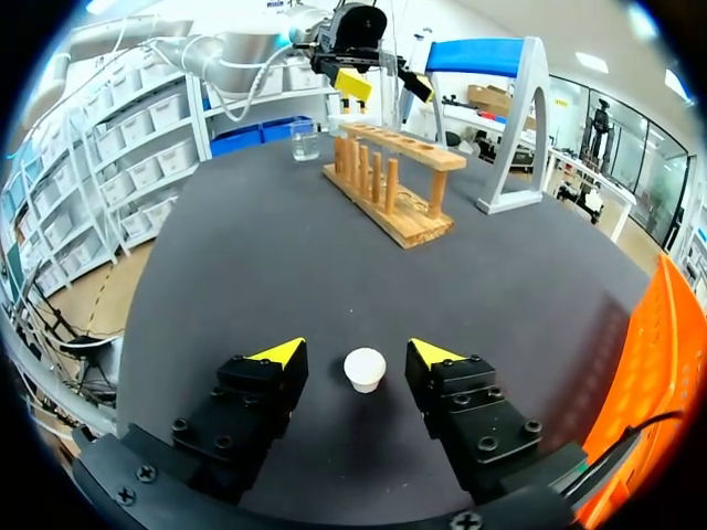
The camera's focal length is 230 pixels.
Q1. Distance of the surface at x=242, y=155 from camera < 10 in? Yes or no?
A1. No.

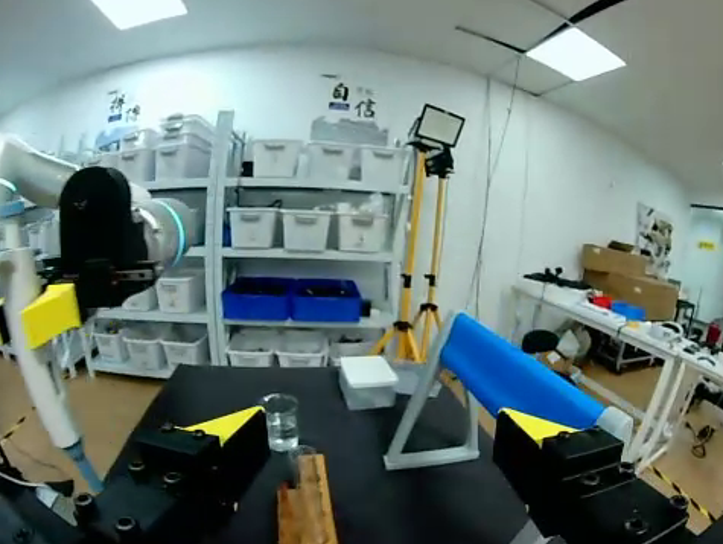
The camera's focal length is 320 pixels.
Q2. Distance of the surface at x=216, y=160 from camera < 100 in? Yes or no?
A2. Yes.

